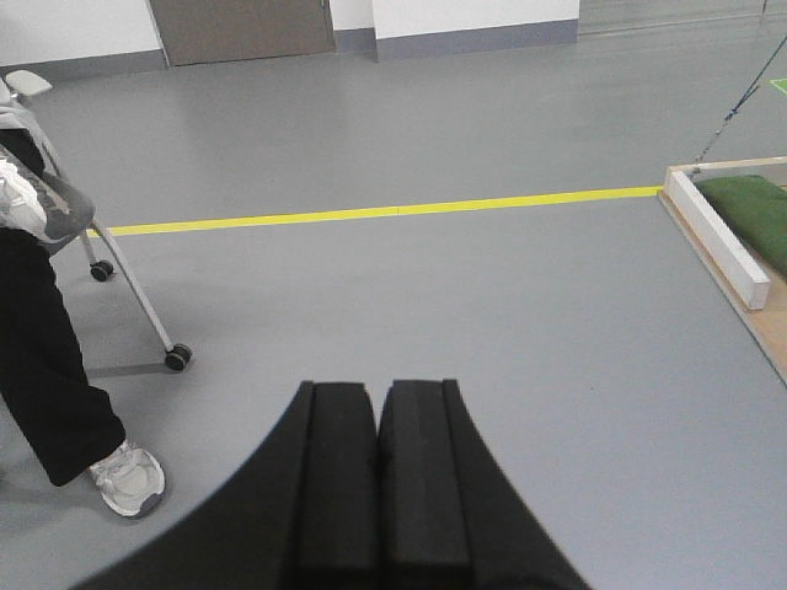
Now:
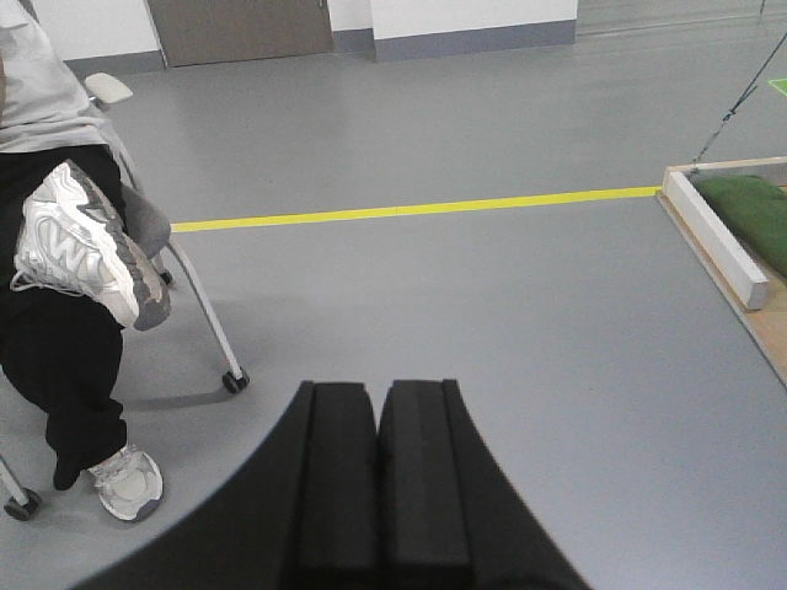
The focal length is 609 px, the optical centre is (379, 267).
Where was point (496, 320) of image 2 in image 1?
[495, 319]
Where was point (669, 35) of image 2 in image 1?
[671, 35]
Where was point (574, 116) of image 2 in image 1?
[576, 115]
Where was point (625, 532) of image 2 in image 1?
[624, 532]
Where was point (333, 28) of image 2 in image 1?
[335, 28]
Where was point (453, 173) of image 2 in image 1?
[453, 173]
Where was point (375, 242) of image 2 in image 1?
[375, 241]
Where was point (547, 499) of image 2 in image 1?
[546, 499]
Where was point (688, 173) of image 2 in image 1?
[689, 173]
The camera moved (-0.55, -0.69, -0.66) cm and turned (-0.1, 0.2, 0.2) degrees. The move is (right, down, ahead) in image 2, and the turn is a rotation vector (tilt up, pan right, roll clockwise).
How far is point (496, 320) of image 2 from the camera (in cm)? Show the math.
In image 1: (495, 319)
Lens distortion: small
With the camera's turn undone = (495, 319) rotated by (0.1, -0.2, -0.2) degrees = (493, 317)
Shift in x = 493 - 496 = -3 px, too small to triangulate
Depth ≈ 144.0 cm
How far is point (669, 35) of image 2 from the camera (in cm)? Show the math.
In image 1: (671, 35)
Lens distortion: small
With the camera's turn undone = (671, 35) rotated by (0.1, -0.2, -0.2) degrees = (668, 33)
Shift in y = 33 - 35 = -2 px, too small to triangulate
Depth ≈ 286.1 cm
